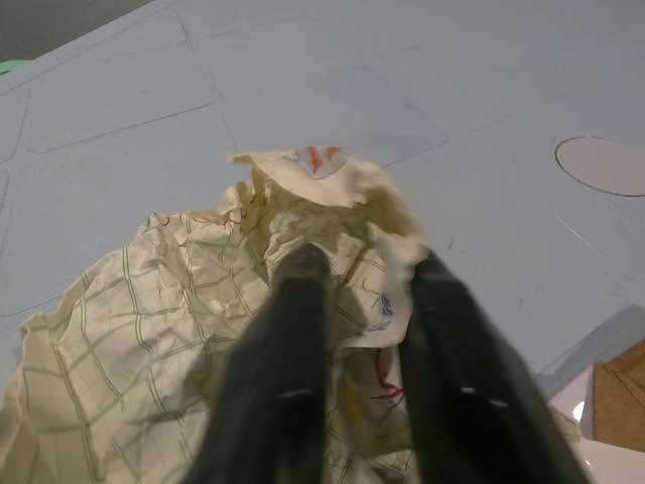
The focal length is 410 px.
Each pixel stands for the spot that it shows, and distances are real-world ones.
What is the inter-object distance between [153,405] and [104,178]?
5.80 inches

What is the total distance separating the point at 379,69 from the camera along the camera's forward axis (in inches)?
10.89

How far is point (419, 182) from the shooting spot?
193mm

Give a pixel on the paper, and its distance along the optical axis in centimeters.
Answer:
(191, 303), 10.3 centimeters

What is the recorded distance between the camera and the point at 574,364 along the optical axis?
13.1 cm

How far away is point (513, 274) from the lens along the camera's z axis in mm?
155

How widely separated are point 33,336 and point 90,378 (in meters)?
0.021

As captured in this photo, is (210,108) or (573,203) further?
(210,108)

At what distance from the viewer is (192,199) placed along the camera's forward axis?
0.187 m

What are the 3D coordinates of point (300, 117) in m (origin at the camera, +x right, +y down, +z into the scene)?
(-0.012, -0.069, 0.235)

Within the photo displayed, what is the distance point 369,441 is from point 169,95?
0.781 ft

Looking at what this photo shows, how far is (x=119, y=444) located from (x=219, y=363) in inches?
1.05

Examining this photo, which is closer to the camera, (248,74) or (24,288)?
(24,288)

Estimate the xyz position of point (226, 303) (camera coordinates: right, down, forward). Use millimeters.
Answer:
(-26, 18, 112)

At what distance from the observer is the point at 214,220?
12.8 centimetres

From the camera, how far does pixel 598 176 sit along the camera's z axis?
195mm

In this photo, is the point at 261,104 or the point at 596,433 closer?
the point at 596,433

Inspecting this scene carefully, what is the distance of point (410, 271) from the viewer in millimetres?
82
